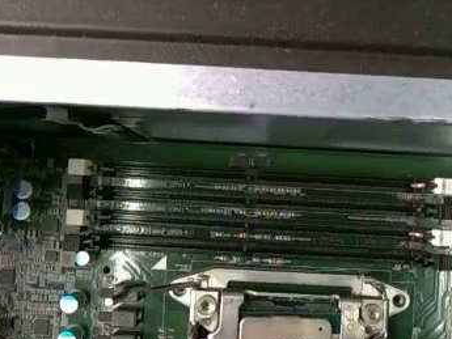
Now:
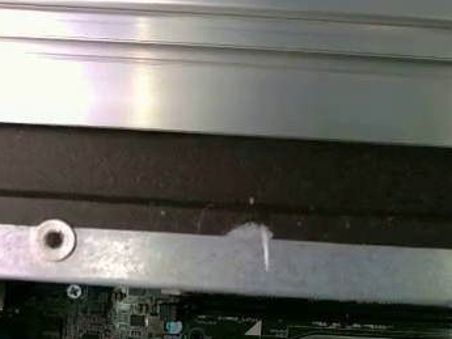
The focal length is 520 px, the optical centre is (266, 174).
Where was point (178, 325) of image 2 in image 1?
[86, 256]
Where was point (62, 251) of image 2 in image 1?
moved
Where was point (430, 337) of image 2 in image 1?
[324, 271]
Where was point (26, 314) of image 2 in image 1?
out of view
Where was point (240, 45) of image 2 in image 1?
hidden
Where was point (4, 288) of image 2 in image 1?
out of view
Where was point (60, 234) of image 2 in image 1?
moved
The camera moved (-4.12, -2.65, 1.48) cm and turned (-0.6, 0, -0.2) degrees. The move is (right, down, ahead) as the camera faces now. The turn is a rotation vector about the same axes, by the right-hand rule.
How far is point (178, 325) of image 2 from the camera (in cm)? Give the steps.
Same point in image 1: (86, 256)
Lens distortion: small
Without the rotation = (86, 256) rotated by (0.6, 0, 0.2) degrees = (86, 250)
Shift in x = 86 - 178 = -92 px
Pixels from centre = 86 - 266 = -180 px
Depth = (focal length × move right - pixels from centre × move ahead) / shift = (520 × (-4.12) - (-180) × 1.48) / (-92) = (-2142.4 - (-266.4)) / (-92) = -1876 / (-92) = 20.4 cm
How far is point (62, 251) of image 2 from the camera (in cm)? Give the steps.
Same point in image 1: it moved, so can't triangulate
Depth by eye ≈ 6.1 cm
